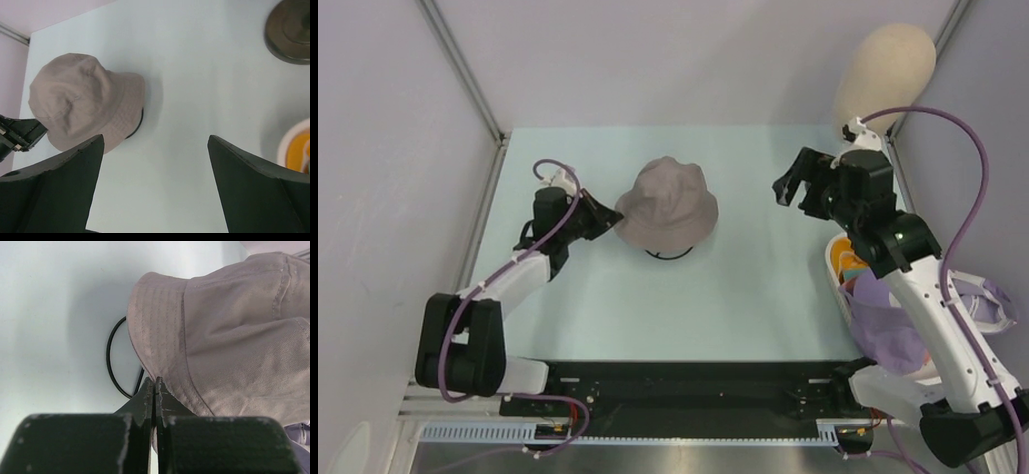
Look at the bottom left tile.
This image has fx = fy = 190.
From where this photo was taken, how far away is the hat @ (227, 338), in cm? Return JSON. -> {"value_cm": 13.9}
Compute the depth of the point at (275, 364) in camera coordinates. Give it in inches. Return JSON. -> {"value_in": 4.8}
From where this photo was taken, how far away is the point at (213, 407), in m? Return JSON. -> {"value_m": 0.148}
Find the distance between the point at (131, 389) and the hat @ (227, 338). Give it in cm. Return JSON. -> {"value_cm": 18.2}
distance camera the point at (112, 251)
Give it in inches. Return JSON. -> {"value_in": 10.9}
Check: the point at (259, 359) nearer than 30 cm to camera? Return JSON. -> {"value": true}
